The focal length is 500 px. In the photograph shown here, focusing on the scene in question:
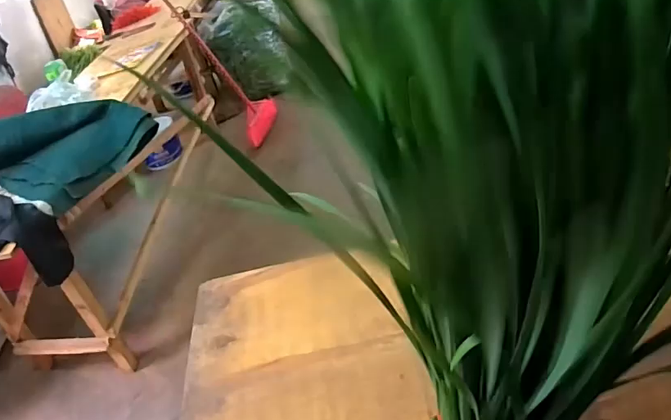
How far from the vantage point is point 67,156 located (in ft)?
3.910

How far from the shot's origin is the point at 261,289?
2.277 ft

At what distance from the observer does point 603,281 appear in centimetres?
20.7

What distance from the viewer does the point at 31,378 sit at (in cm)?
134.7

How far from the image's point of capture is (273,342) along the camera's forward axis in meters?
0.618

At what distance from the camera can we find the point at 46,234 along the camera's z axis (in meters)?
0.988

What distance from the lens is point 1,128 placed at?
1133 mm
